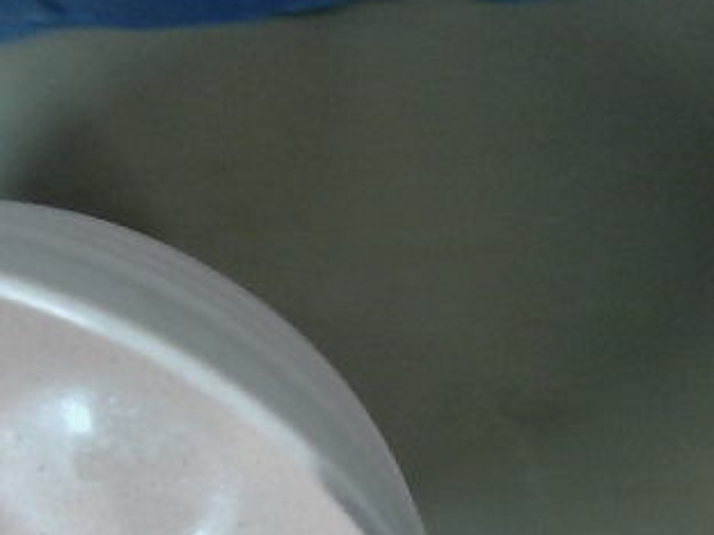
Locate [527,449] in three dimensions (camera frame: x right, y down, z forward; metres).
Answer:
(0.037, 0.040, 0.228)

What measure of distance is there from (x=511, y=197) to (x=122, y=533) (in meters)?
0.102

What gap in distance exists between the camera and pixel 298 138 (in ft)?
0.687

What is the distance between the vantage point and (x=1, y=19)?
0.208 metres

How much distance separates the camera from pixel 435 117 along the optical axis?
0.205 metres

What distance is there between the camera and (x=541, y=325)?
0.714 feet

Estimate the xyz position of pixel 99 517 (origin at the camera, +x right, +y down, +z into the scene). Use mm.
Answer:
(-51, 49, 207)

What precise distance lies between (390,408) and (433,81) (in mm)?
71

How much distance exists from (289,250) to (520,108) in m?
0.055

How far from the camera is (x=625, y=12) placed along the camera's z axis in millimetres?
194

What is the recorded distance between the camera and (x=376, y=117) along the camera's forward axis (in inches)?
8.12

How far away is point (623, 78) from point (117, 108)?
0.098m

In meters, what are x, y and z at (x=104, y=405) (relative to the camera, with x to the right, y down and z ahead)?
(-0.047, 0.026, 0.197)

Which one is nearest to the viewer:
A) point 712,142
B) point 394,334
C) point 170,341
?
point 170,341

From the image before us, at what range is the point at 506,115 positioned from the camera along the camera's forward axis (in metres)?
0.204

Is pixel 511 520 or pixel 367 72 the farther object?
pixel 511 520

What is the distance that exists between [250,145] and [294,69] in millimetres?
17

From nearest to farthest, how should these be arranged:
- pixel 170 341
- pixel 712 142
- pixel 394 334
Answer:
pixel 170 341, pixel 712 142, pixel 394 334

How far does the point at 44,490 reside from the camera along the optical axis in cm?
20.4

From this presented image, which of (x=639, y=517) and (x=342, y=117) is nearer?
(x=342, y=117)

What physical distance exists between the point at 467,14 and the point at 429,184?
0.033 meters

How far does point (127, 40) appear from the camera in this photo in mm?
206

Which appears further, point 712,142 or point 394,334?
point 394,334
